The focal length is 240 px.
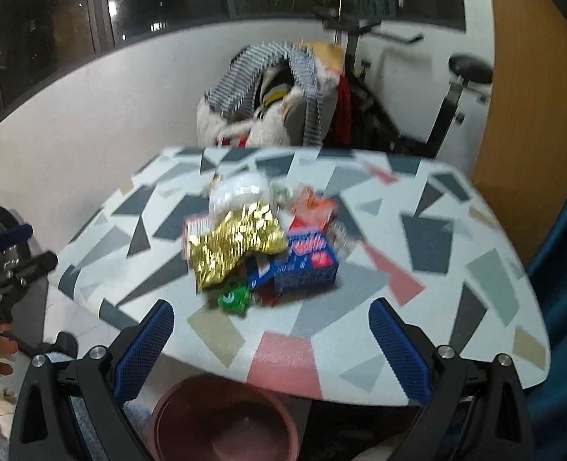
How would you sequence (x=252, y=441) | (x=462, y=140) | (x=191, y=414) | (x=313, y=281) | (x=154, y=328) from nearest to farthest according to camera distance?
1. (x=154, y=328)
2. (x=313, y=281)
3. (x=191, y=414)
4. (x=252, y=441)
5. (x=462, y=140)

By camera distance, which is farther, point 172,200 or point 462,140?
point 462,140

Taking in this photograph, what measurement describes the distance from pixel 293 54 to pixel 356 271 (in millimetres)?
885

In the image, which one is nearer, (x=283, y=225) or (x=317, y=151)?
(x=283, y=225)

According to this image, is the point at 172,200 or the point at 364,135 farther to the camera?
the point at 364,135

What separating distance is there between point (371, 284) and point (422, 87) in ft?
4.000

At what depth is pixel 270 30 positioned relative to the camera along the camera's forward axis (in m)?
1.035

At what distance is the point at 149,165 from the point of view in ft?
2.218

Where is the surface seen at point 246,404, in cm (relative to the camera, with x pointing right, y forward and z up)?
(-8.0, 45.0, -39.9)

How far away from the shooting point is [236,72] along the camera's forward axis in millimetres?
890

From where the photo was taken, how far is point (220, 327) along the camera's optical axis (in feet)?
0.915

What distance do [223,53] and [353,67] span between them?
681mm

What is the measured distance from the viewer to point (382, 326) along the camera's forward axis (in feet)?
0.319

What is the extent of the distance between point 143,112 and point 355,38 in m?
1.119

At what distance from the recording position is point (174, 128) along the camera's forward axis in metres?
1.101

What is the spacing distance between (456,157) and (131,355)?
1378 millimetres

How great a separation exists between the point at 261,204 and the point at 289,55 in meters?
0.768

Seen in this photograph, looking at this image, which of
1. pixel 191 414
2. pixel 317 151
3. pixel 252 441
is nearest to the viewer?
pixel 191 414

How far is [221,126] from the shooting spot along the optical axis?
3.196ft

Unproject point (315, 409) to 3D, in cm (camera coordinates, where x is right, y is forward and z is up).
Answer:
(9.0, 50.8, -46.8)

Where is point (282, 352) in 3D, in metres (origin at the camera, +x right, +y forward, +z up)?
(0.000, 0.250, -0.138)

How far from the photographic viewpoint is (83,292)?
32.2cm

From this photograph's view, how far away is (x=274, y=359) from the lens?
245 millimetres
